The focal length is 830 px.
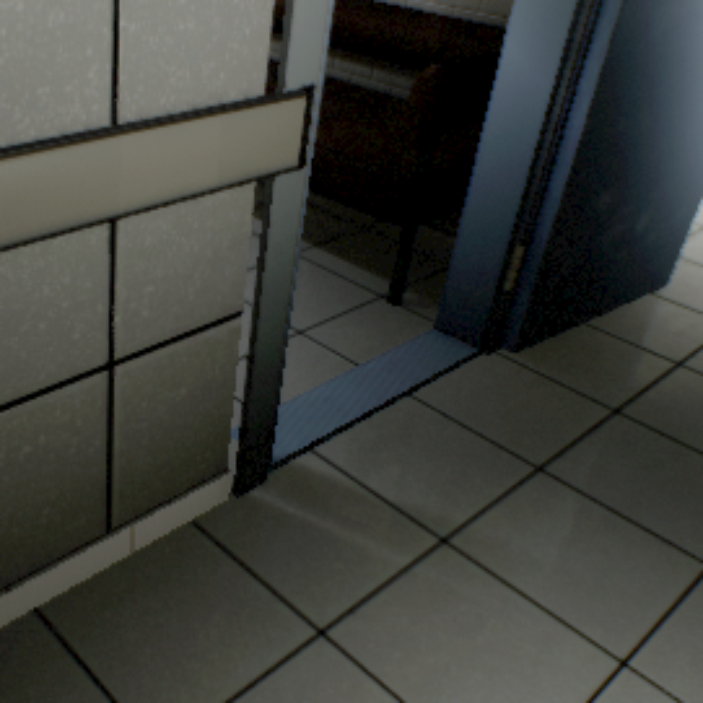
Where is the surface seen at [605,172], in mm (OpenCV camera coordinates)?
(820, -610, 3075)

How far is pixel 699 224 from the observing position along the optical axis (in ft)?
15.7

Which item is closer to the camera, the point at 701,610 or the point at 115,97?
the point at 115,97

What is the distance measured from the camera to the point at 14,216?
1349mm

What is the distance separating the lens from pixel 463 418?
2898 mm

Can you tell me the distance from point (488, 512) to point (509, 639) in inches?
17.8

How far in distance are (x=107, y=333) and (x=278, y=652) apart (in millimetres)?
850

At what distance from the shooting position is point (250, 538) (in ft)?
7.34

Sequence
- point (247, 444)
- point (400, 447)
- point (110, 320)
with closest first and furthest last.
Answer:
1. point (110, 320)
2. point (247, 444)
3. point (400, 447)

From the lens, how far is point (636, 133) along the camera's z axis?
10.2ft

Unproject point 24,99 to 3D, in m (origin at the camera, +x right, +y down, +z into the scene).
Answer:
(-0.56, -0.43, 1.33)

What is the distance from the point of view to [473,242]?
10.2ft

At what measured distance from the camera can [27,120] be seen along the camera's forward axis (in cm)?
135

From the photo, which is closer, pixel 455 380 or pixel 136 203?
pixel 136 203

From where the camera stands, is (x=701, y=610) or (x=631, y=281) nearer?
(x=701, y=610)

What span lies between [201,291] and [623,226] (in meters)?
2.02

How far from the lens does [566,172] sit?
2910mm

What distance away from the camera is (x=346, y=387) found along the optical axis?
289 centimetres

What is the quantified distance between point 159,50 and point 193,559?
1270 mm

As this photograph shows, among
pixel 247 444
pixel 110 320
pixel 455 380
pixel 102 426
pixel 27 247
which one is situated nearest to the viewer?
pixel 27 247

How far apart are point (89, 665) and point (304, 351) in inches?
60.6

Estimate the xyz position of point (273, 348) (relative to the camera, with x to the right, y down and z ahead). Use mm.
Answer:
(-218, -7, 2172)

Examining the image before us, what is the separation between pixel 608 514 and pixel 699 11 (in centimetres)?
166
